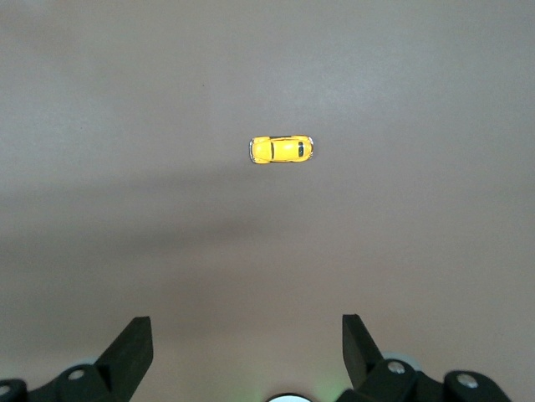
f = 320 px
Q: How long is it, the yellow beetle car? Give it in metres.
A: 0.115 m
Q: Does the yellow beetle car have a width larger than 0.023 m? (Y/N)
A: Y
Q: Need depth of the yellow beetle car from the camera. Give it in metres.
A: 0.590 m
